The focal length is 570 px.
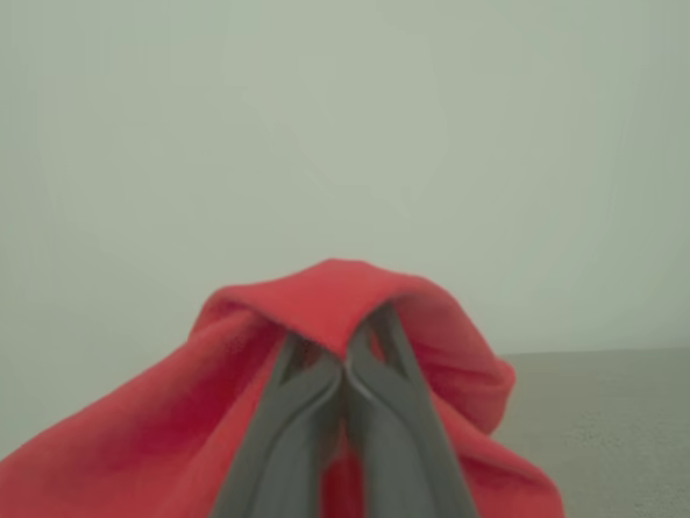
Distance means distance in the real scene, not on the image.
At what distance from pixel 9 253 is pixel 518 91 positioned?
0.68 metres

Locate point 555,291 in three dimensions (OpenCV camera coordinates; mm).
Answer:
(279, 42, 769)

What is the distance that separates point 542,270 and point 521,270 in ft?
0.09

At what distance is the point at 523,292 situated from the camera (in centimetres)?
77.0

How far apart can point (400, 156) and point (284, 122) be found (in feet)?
0.48

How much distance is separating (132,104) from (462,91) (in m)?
0.40

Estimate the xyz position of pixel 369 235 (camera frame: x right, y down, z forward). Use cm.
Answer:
(3.1, -3.1, 74.4)

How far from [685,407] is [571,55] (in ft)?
1.30

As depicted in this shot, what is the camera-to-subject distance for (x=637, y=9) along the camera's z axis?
63.5cm

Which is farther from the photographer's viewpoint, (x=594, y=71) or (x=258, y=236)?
(x=258, y=236)

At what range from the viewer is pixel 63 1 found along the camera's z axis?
2.133 ft

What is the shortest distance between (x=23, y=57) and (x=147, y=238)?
25.8 centimetres

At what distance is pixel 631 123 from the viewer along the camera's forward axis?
684mm

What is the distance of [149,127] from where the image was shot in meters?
0.70

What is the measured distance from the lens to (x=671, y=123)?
2.233 feet

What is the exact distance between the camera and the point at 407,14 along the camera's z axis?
25.53 inches

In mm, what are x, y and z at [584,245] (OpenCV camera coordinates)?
(308, -19, 744)

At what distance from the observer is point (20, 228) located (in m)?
0.74

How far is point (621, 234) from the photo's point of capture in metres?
0.74
